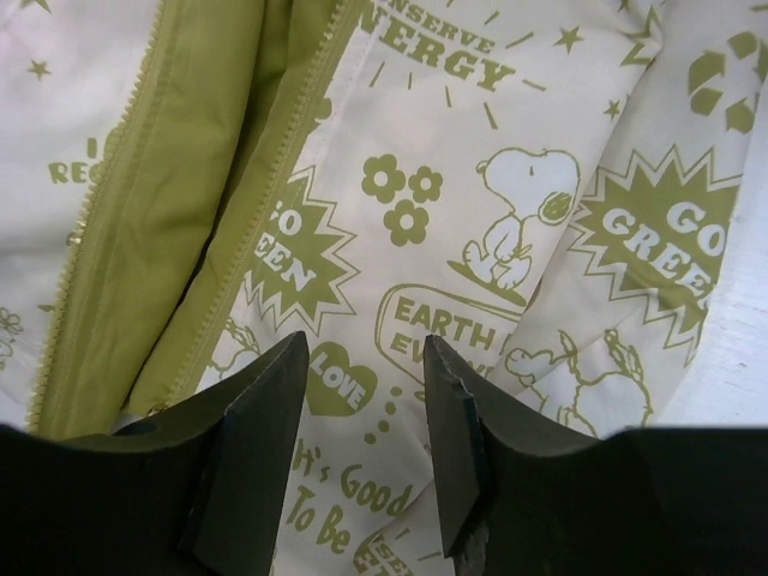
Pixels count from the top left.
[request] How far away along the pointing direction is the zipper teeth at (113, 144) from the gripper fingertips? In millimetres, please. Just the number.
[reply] 78
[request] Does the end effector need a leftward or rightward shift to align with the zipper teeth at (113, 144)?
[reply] left
